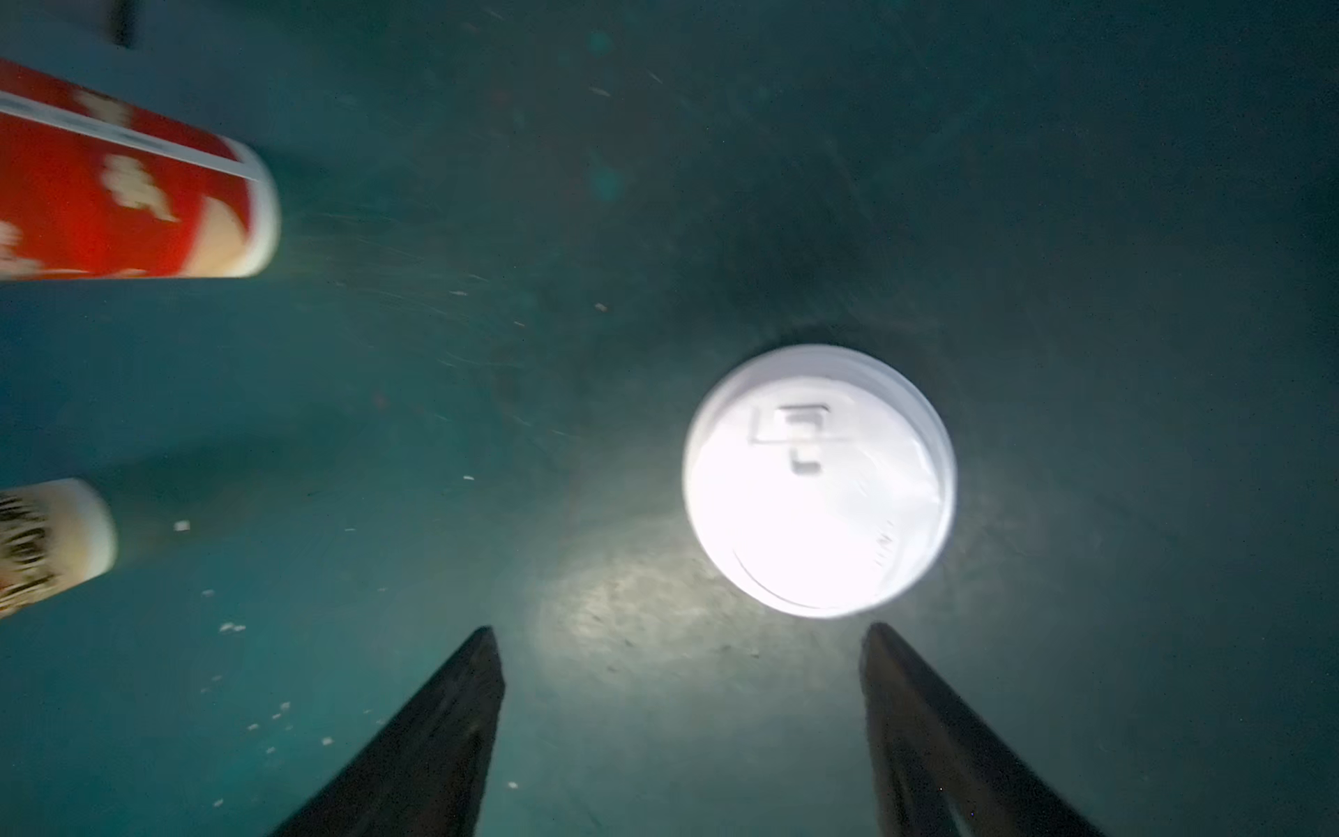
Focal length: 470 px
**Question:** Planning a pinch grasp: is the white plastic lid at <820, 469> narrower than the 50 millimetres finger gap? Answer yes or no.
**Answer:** No.

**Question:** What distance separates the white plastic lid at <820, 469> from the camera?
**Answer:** 15.7 centimetres.

